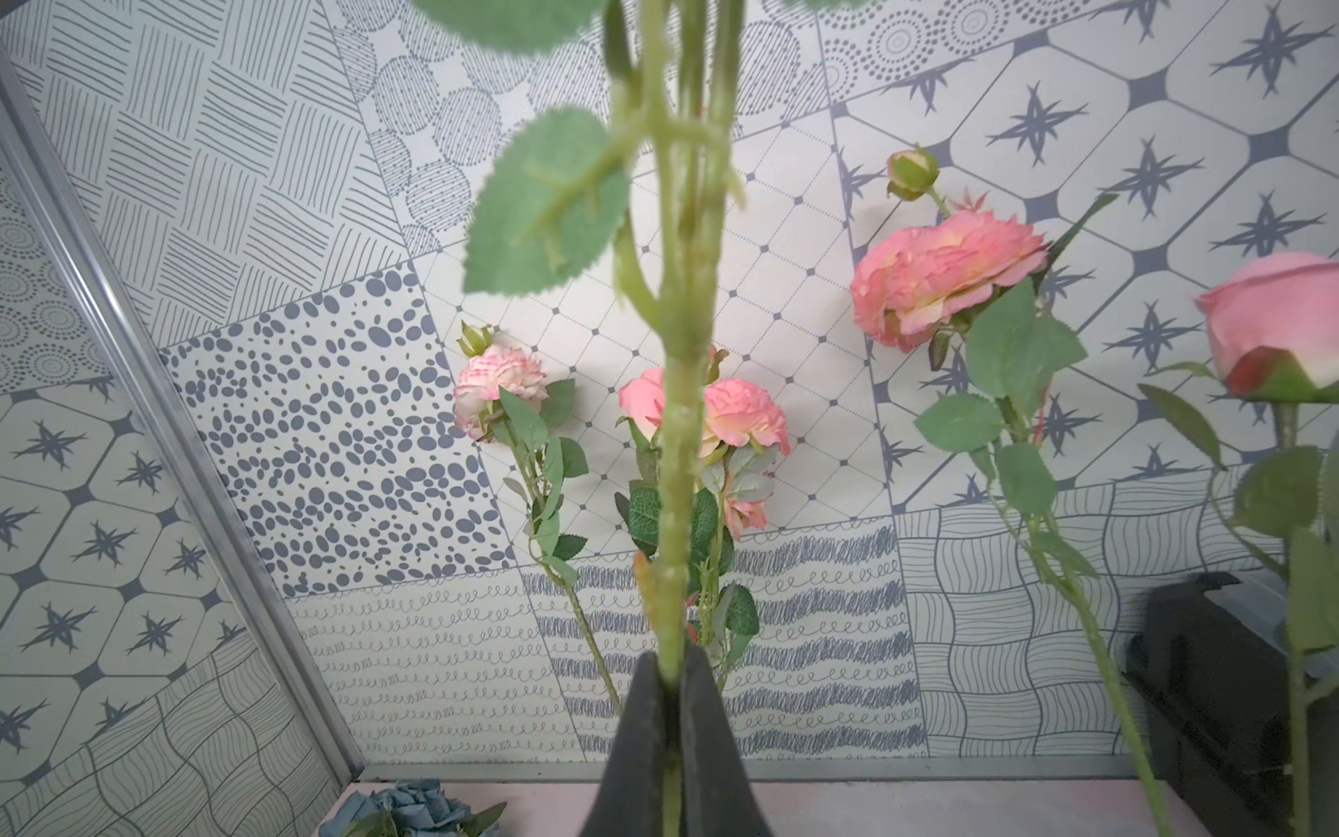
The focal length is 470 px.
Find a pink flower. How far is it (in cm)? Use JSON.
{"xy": [932, 271], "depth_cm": 23.7}
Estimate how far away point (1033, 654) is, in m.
0.455
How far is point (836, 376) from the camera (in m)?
0.424
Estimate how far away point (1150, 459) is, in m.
0.391
